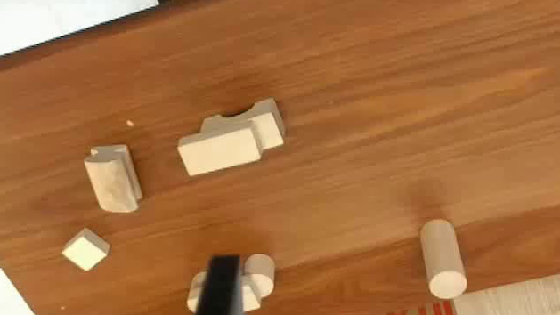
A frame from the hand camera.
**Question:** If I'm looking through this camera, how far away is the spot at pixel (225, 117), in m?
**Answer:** 0.548m

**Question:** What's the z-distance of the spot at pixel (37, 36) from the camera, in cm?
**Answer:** 138.5cm

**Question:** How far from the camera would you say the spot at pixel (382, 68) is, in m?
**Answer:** 0.518m

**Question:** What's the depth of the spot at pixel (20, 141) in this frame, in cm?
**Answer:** 57.4cm

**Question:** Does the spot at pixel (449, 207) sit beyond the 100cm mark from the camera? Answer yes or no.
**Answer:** No

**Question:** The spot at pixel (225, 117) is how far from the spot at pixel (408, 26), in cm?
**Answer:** 16.4cm

